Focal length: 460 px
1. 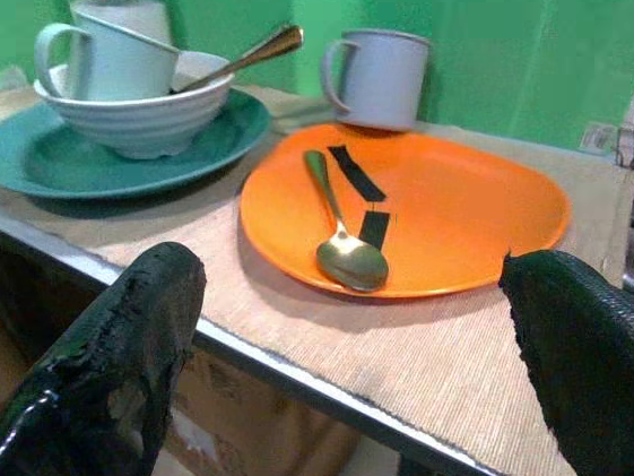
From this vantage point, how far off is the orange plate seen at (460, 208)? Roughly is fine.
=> approx. 314 mm
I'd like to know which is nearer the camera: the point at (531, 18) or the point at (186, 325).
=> the point at (186, 325)
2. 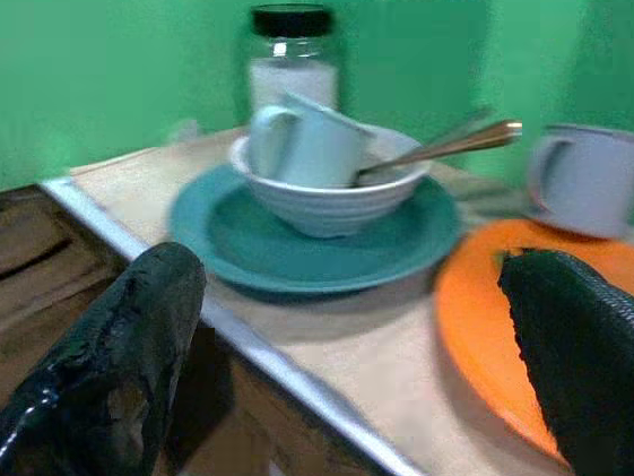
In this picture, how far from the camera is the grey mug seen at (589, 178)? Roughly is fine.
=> approx. 324 mm
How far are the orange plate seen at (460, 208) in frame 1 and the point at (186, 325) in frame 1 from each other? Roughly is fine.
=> approx. 258 mm
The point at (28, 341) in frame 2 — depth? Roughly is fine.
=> approx. 556 mm
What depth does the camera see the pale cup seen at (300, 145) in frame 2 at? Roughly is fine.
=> approx. 315 mm
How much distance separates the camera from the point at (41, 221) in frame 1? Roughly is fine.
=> approx. 313 mm
